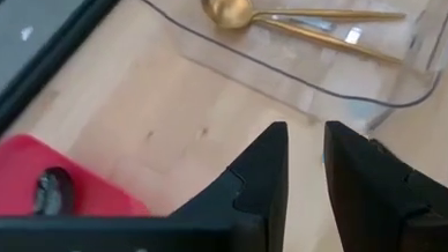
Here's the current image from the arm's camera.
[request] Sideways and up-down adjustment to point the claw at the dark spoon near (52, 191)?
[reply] 188 millimetres to the left and 135 millimetres down should do it.
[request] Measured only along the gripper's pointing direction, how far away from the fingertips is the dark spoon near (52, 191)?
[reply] Around 156 millimetres forward.
